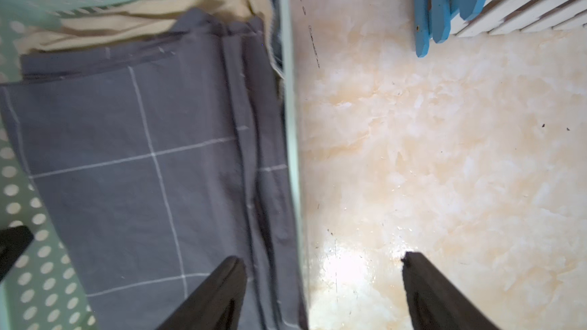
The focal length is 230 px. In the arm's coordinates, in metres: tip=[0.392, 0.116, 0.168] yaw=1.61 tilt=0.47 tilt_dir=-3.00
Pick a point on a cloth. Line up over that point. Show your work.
Cloth: pixel (98, 112)
Where the gripper would land: (327, 195)
Offset right in the picture ≈ -0.156 m
Offset up in the picture ≈ 0.071 m
Picture right, in the arm's axes = (cos(yaw), sin(yaw)) = (cos(1.61), sin(1.61)) = (-0.039, 0.999)
Picture up, in the arm's axes = (-sin(yaw), cos(yaw)) = (-0.999, -0.039)
Move = offset right × picture right + offset up × picture up = -0.156 × (-0.039, 0.999) + 0.071 × (-0.999, -0.039) = (-0.065, -0.159) m
Target = tip + move = (0.392, 0.116) + (-0.065, -0.159) = (0.327, -0.043) m
Length of the move = √((-0.065)² + (-0.159)²) = 0.172 m
Lined up already (within 0.02 m)? 0.172 ≥ 0.02, so no
